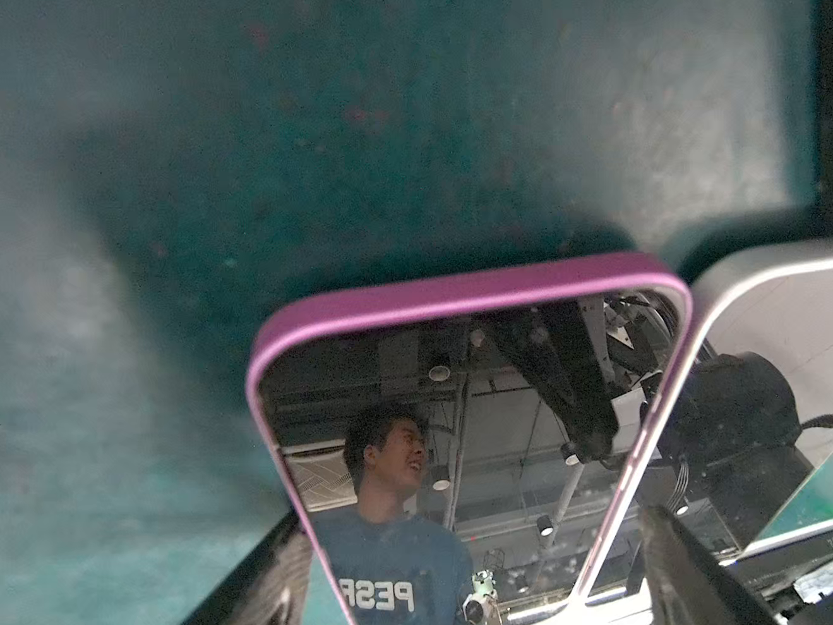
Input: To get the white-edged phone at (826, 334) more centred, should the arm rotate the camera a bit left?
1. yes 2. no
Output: 2
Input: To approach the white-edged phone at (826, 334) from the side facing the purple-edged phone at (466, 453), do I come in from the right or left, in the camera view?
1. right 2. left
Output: 2
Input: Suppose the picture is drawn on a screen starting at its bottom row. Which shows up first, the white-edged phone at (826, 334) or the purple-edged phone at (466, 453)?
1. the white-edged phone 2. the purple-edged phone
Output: 2
